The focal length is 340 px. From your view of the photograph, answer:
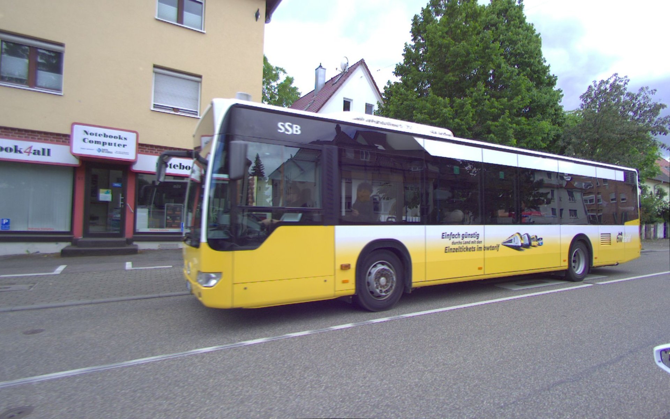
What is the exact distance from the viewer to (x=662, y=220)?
26.9 metres

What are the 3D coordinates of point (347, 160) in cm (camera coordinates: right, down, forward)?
(14, -74, 514)

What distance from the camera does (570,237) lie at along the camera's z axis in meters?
8.06

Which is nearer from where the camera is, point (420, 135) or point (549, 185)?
point (420, 135)

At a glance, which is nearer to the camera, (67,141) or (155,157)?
(67,141)

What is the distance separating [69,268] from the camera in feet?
26.8

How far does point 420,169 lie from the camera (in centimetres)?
828

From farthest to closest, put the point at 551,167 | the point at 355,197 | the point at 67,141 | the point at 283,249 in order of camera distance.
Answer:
the point at 67,141 > the point at 551,167 > the point at 355,197 > the point at 283,249

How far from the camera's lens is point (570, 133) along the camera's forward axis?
1589cm

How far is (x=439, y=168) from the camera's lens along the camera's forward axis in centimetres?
850

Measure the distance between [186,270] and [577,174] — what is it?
9.77 metres

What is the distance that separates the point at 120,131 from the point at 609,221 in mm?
13425

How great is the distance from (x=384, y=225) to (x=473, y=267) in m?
2.28

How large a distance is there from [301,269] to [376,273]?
1.25 m

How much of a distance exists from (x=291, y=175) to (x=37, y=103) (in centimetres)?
949

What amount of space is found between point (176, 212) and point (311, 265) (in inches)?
361

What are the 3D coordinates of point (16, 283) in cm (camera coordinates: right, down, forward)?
(-631, 135, 675)

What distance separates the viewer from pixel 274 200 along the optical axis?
14.9 ft

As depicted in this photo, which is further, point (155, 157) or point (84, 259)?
point (155, 157)

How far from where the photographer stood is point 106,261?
9035mm

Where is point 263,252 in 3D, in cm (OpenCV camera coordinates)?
(-97, 51, 448)

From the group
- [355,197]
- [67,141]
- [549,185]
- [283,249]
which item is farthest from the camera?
[549,185]

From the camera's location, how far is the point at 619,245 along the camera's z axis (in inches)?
367
